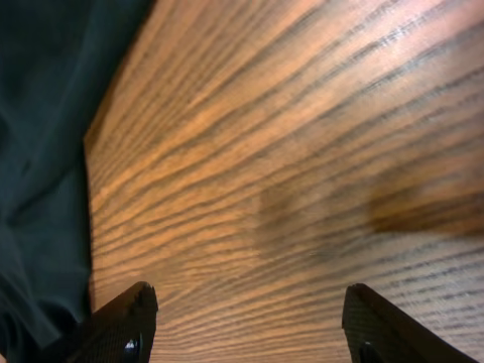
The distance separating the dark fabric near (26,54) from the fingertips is 16 centimeters.
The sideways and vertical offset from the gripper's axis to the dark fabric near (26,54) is 11 centimeters left and 6 centimeters up.
